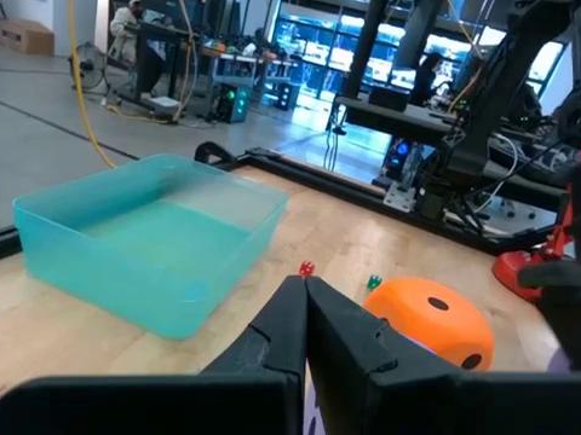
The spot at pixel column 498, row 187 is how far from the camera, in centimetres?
Approx. 112.9 cm
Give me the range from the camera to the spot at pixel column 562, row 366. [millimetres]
Approx. 362 mm
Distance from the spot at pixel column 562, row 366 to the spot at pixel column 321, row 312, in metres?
Approx. 0.383 m
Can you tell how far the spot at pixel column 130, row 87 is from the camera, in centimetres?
Approx. 438.8 cm
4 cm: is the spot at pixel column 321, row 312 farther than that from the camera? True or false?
True
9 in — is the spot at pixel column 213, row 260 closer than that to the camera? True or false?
False
